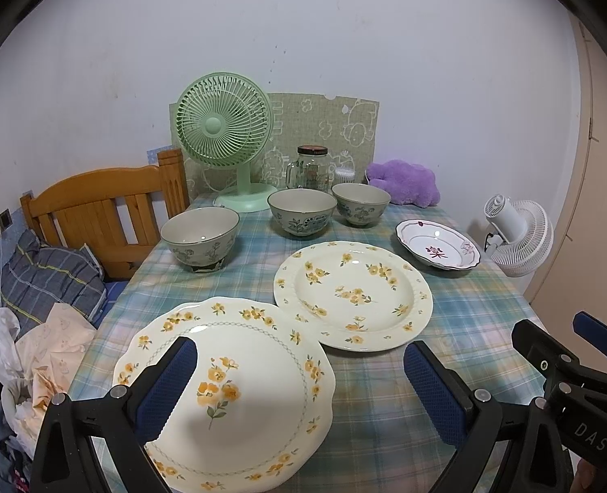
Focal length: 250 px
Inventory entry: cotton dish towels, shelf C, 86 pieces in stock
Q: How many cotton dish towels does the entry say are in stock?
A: The entry says 86 pieces are in stock.
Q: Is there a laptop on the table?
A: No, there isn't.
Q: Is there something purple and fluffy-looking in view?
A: Yes, there is.
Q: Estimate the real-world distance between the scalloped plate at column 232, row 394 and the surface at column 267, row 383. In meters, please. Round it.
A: 0.04 metres
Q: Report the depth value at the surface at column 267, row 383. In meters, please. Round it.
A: 0.21 metres
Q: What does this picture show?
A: A table with a plaid cloth holds floral plates, bowls, a glass jar and a green fan, with black gripper fingers in the foreground.
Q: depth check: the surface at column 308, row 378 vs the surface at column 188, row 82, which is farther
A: The surface at column 188, row 82
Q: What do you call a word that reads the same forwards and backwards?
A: It is called a palindrome.
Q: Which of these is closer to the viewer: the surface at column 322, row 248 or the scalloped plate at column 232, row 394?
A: The scalloped plate at column 232, row 394
